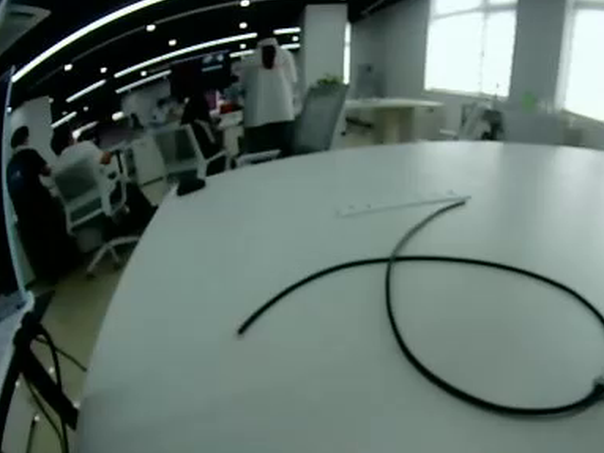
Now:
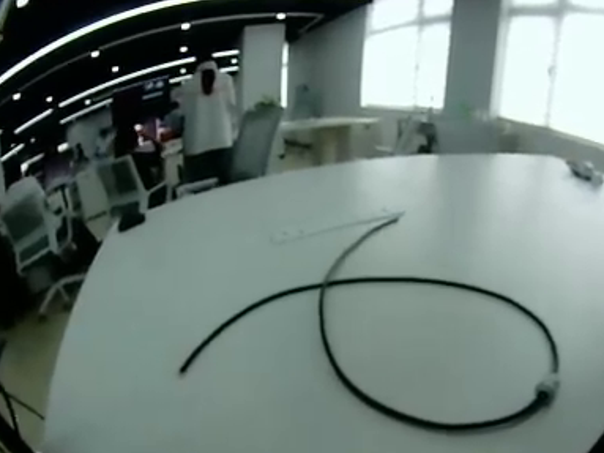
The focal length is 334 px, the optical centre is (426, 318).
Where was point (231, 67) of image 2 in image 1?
[292, 44]
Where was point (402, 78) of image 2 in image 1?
[468, 63]
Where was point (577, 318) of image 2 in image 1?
out of view
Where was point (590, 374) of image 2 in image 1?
out of view
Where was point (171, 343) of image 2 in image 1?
[229, 304]
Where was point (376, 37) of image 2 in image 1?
[440, 21]
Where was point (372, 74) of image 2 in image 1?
[437, 59]
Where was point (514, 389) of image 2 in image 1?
[574, 379]
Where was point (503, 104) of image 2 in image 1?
[568, 97]
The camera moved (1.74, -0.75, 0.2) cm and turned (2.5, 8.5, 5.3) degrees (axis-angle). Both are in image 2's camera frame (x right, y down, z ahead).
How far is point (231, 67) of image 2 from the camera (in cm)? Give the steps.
Same point in image 1: (292, 44)
Lens distortion: too large to triangulate
Depth by eye ≈ 340.6 cm
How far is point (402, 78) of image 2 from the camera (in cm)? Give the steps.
Same point in image 1: (468, 63)
Lens distortion: too large to triangulate
Depth by eye ≈ 307.2 cm
